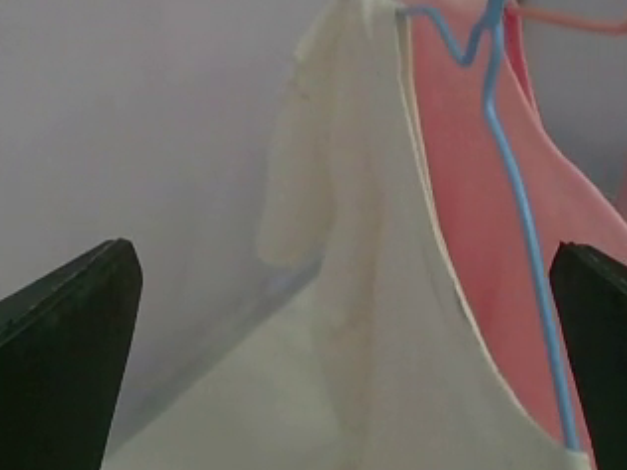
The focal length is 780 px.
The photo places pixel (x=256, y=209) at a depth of 0.765 metres.
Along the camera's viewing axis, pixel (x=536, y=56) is 0.992 metres out.
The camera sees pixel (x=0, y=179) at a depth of 0.519 metres.
